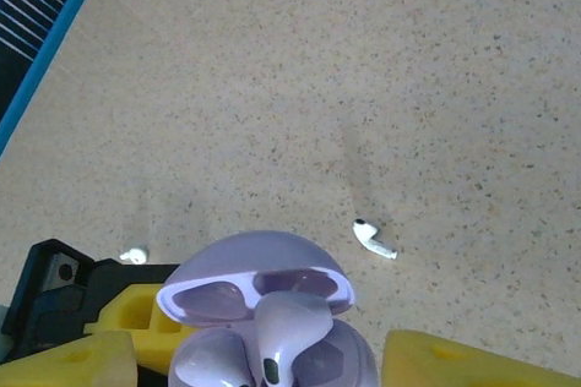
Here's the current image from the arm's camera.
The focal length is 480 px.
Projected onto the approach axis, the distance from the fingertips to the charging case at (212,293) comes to 2 centimeters.
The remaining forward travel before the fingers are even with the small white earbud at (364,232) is 18 centimeters.
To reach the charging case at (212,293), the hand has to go left.
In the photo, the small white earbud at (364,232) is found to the right of the gripper.
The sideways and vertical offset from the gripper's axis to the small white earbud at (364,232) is 7 centimeters right and 9 centimeters down.
